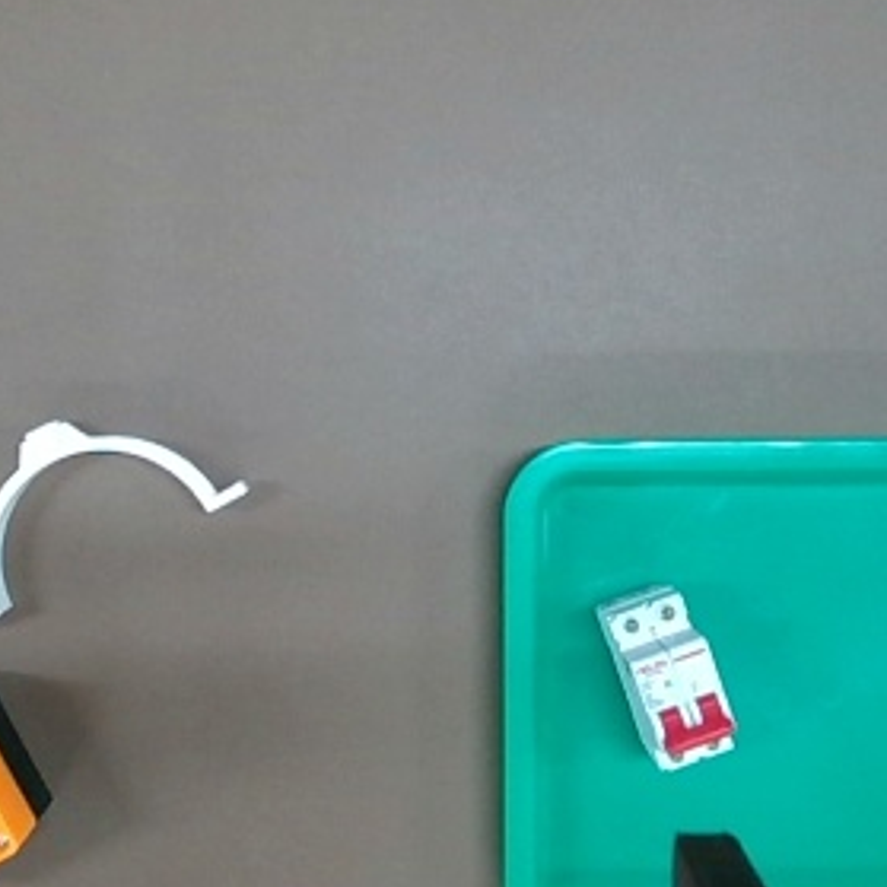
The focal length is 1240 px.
Would the breaker located at (669, 678) survive a crop that discards the left half of the image?
1. no 2. yes
-> 2
Splitting the image down the middle, would the left piece hold less or more of the breaker located at (669, 678) than the right piece?
1. more 2. less
-> 2
